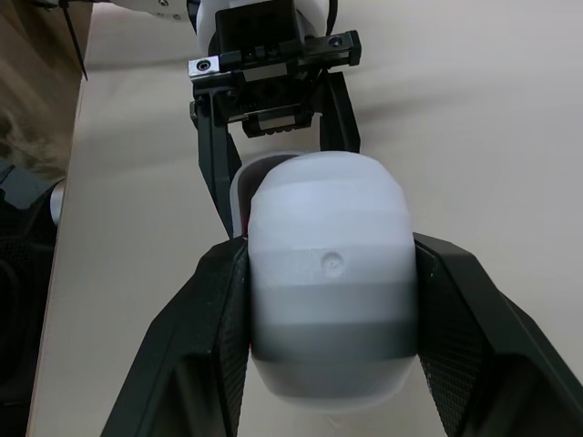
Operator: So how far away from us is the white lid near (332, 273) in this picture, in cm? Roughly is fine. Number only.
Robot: 7
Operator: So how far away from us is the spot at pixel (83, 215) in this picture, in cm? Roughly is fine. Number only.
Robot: 23
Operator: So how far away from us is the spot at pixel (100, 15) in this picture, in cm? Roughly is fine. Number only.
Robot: 29
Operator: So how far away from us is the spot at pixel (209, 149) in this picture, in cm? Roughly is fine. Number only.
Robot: 14
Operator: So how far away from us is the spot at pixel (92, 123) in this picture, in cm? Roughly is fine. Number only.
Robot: 25
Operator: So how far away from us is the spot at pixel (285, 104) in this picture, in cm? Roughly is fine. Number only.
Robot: 16
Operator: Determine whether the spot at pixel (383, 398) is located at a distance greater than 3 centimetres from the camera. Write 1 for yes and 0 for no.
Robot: 1
